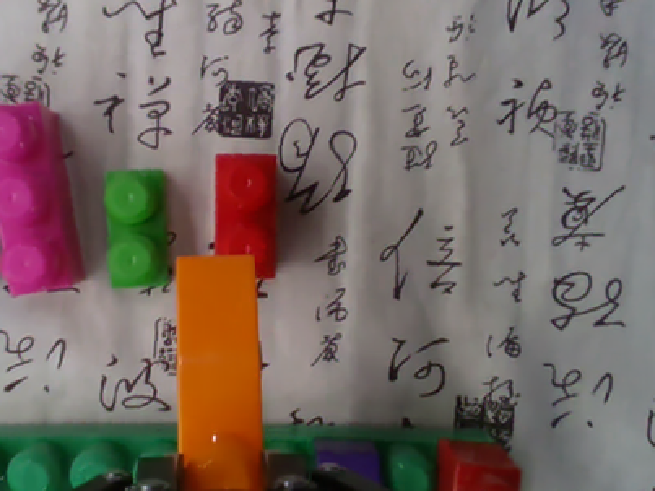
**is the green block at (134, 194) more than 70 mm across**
no

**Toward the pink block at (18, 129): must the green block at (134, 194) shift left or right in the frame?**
left

